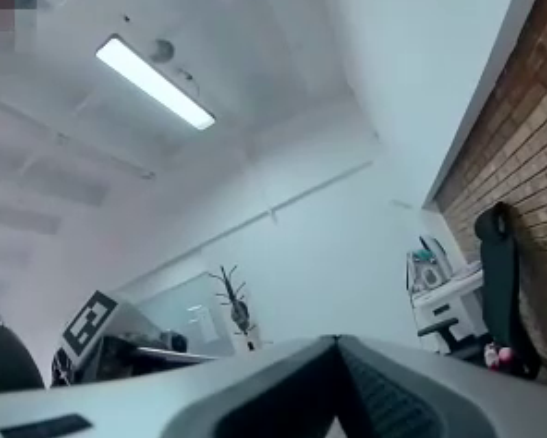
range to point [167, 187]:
3.94 meters
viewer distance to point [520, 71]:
0.58 meters
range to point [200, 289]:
3.50 meters
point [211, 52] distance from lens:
2.33 meters
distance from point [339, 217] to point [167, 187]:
2.46 meters
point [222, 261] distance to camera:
3.42 meters
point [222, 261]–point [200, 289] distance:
0.48 meters
